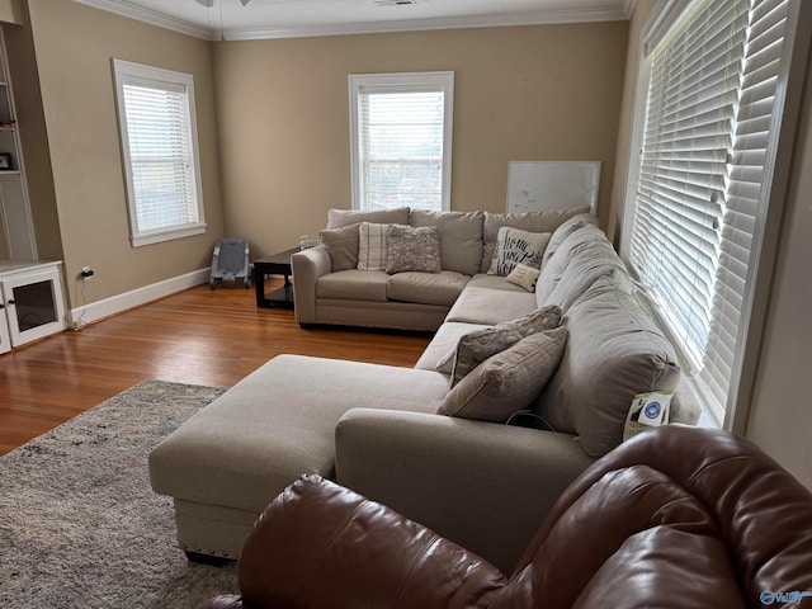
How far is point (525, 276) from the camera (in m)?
4.047
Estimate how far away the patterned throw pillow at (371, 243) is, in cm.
455.9
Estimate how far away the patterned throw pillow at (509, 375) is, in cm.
165.7
